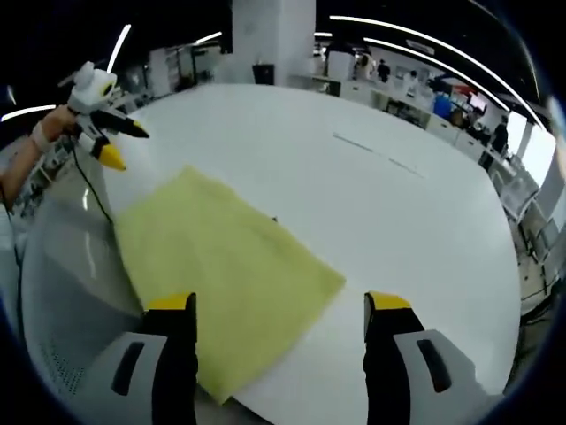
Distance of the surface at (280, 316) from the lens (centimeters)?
It's about 17.8 centimeters away.

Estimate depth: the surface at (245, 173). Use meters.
Looks like 0.364 meters.

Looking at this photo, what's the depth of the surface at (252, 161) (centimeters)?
Maybe 39.4 centimeters.

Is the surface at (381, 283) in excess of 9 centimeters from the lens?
Yes.

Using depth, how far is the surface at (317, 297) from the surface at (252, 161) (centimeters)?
Straight line: 30.6 centimeters.

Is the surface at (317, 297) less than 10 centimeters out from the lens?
No.

